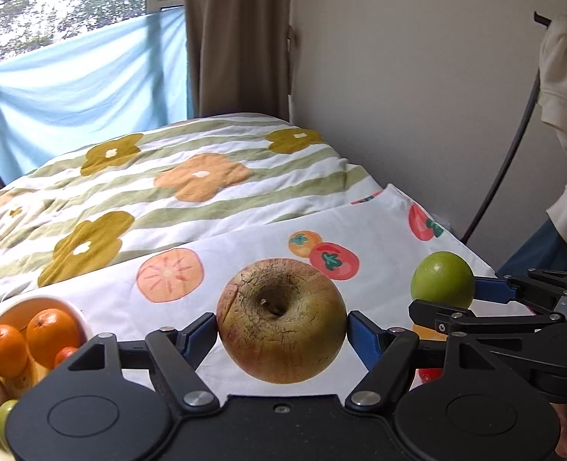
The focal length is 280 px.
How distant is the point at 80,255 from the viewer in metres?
0.549

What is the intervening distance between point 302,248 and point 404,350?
271mm

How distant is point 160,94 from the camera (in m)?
1.288

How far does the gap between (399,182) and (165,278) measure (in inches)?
35.25

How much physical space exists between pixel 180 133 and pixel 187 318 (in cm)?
96.8

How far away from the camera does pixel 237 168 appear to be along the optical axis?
0.869 metres

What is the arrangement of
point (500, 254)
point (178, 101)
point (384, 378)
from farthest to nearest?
point (178, 101) > point (500, 254) > point (384, 378)

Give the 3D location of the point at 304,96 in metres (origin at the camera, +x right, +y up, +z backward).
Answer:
(0.105, 0.667, -1.301)

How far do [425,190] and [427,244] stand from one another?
1.984ft

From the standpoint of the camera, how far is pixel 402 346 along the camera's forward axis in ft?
0.280

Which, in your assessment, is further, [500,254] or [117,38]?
[117,38]

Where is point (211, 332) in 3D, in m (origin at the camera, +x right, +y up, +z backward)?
(-0.035, -0.049, -0.128)

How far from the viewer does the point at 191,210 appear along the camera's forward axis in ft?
2.278

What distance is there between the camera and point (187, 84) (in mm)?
1283

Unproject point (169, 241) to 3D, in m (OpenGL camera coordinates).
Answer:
(-0.252, -0.023, -0.596)

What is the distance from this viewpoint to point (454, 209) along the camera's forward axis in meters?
0.781

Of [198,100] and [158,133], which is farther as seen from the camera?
[198,100]

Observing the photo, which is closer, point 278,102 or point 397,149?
point 397,149

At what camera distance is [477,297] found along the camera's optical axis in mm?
184

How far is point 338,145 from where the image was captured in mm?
1207

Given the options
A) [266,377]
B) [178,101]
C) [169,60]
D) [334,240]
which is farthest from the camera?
[178,101]

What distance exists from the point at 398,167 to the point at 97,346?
40.52 inches
